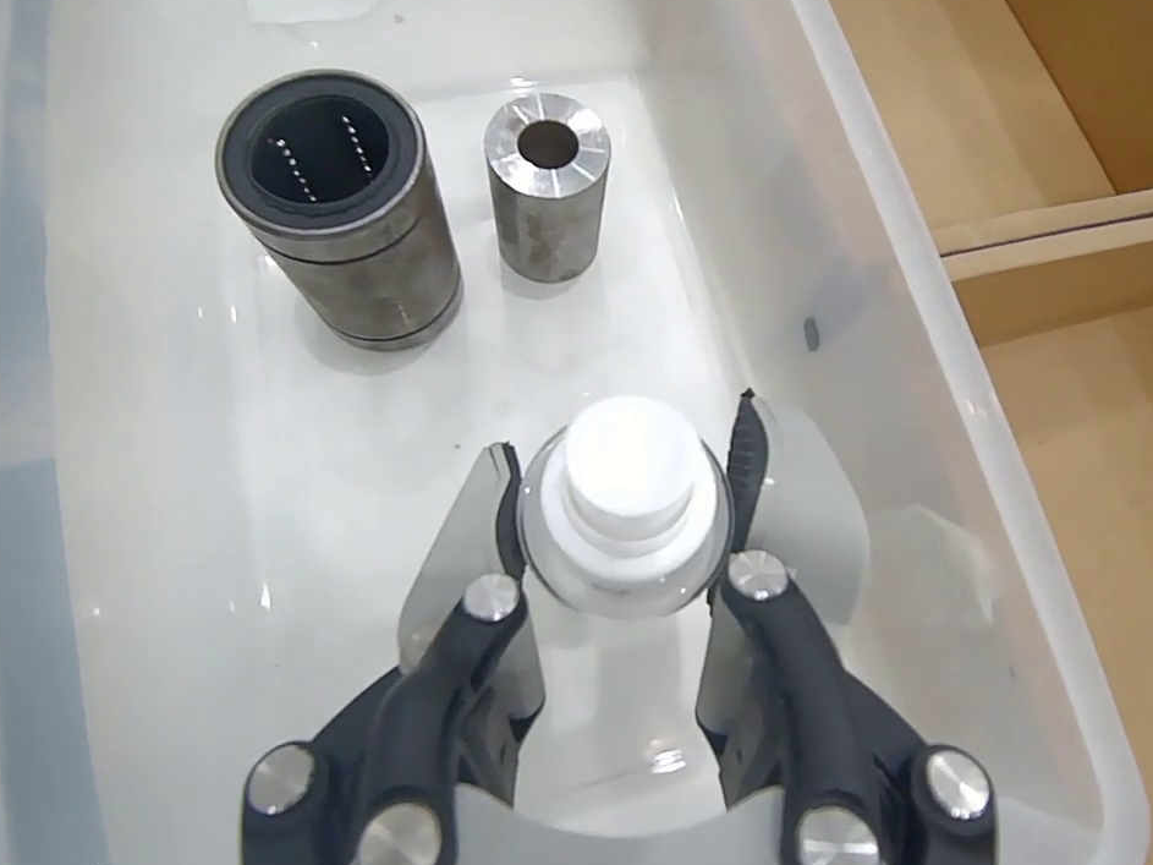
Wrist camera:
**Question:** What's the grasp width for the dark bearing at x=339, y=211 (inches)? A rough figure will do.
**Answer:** roughly 2in

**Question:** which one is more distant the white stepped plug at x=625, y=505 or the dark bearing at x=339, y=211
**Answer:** The dark bearing is the farther one.

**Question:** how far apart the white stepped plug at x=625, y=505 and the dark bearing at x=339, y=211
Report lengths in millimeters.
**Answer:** 111mm

